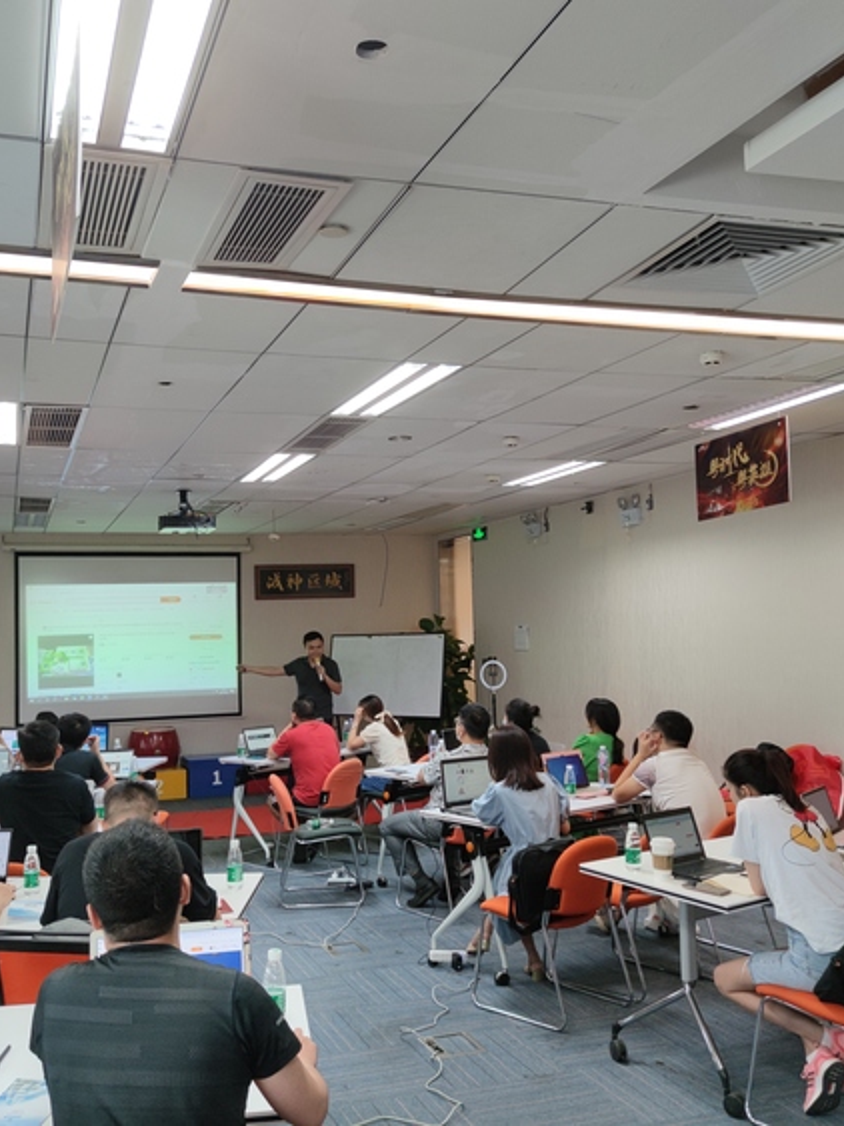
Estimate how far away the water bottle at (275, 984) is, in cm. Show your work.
Edges: (280, 949), (282, 1013)
True size ≈ 15.3 cm
Size in pixels = √((282 - 280)² + (1013 - 949)²) = 64 px
Focal length ≈ 1040 px
Depth = focal length · true size / size in pixels = 1040 · 15.3 / 64 = 248.6 cm
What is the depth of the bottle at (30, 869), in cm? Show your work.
Edges: (32, 844), (30, 889)
True size ≈ 17.0 cm
Size in pixels = √((32 - 30)² + (889 - 844)²) = 45 px
Depth = focal length · true size / size in pixels = 1040 · 17.0 / 45 = 392.9 cm
